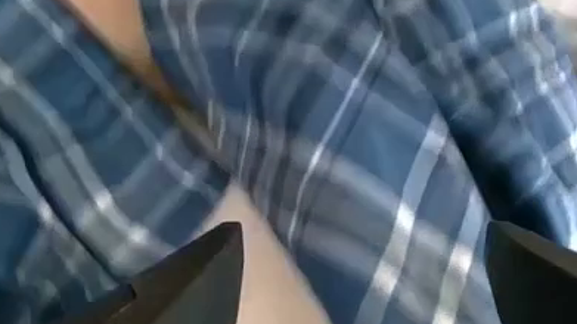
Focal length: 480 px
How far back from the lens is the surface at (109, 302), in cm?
6.8 cm.
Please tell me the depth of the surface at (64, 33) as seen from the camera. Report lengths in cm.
21.1 cm.
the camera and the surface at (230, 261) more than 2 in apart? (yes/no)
Yes.
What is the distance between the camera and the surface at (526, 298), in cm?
8.4 cm.
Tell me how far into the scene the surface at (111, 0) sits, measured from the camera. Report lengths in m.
0.222 m.
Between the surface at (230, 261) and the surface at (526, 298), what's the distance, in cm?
5.7 cm.
